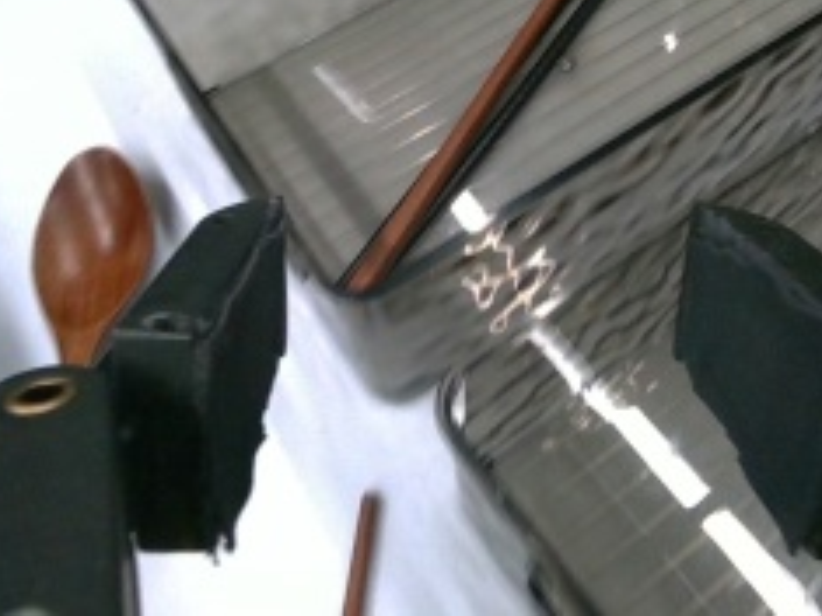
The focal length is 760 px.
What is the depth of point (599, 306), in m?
0.18
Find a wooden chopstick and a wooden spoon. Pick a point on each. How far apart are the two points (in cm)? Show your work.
Wooden chopstick: pixel (407, 222), depth: about 25.3 cm
Wooden spoon: pixel (92, 239), depth: about 24.8 cm
Offset across the image: about 10.3 cm
Depth offset = 25.3 - 24.8 = 0.5 cm
Straight-line distance = sqrt(offset across the image^2 + depth offset^2) = sqrt(10.3^2 + 0.5^2) = 10.3 cm
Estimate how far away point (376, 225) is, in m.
0.26
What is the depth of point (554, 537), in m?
0.20
